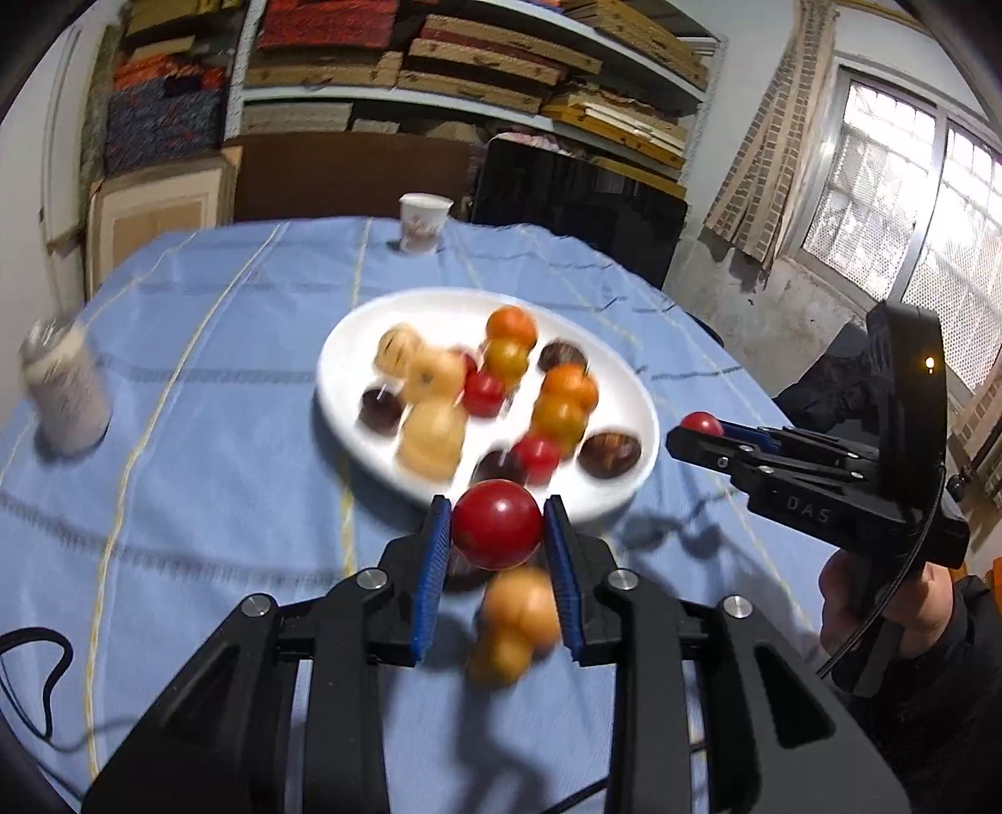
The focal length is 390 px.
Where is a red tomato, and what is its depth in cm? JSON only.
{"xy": [496, 525], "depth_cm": 11.1}
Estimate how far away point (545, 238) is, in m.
0.71
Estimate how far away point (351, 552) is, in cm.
18.5
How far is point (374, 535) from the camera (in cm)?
19.6
